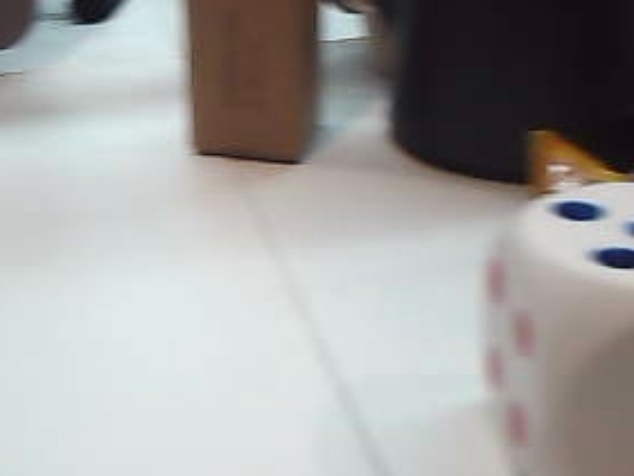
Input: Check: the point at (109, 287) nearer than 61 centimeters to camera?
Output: yep
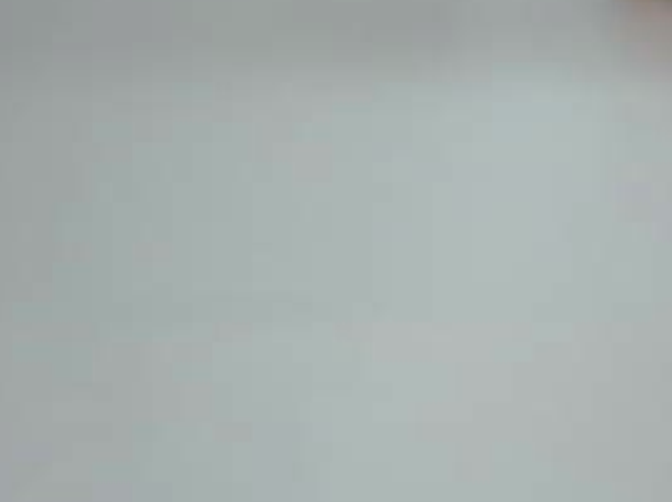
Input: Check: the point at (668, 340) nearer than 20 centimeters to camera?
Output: nope
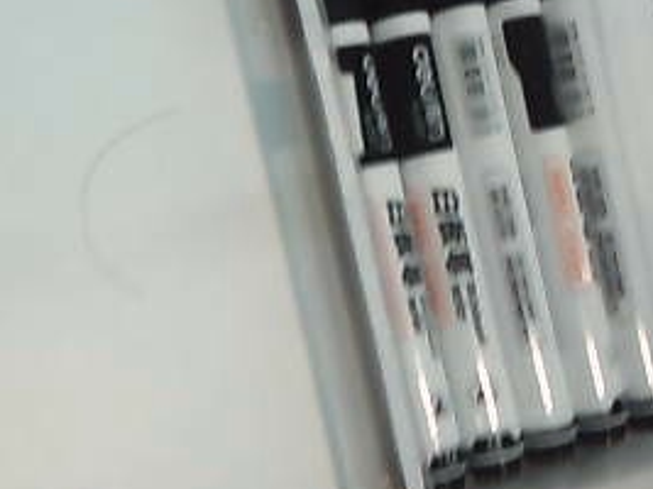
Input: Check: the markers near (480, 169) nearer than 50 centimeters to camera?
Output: yep
